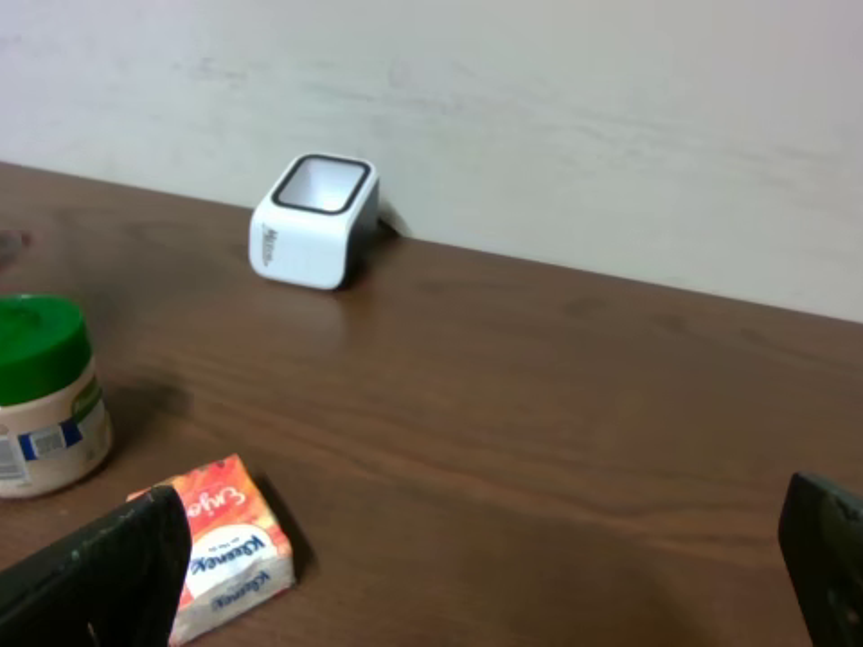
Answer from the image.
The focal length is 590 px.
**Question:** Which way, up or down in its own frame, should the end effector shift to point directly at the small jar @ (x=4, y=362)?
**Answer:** Go down.

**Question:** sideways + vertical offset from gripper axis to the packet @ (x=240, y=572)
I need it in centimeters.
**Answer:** Move the gripper 9.7 cm left and 12.1 cm down.

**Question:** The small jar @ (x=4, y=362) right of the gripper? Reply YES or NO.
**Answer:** NO

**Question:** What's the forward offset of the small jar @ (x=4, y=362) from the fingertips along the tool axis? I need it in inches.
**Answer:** It's 5.8 in.

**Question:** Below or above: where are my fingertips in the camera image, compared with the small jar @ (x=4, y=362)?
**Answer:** The fingertips appear below the small jar @ (x=4, y=362) in the camera image.

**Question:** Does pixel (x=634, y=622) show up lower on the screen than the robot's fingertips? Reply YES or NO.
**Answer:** YES.

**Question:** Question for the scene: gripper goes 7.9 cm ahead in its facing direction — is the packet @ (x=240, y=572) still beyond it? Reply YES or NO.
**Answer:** YES

